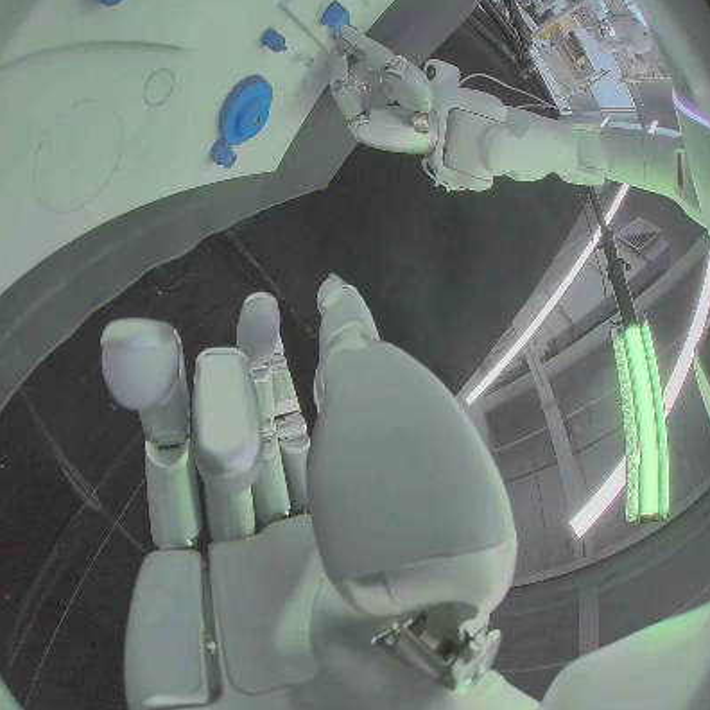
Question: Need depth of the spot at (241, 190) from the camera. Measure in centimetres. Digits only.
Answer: 30.5

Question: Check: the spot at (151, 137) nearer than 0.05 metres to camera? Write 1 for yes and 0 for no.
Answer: 0

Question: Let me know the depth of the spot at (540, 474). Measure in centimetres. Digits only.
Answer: 186.0

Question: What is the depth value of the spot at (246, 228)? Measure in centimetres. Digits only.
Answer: 83.4

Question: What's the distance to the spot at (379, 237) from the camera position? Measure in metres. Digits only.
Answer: 0.838

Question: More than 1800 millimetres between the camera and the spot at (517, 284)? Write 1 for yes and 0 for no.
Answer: 0

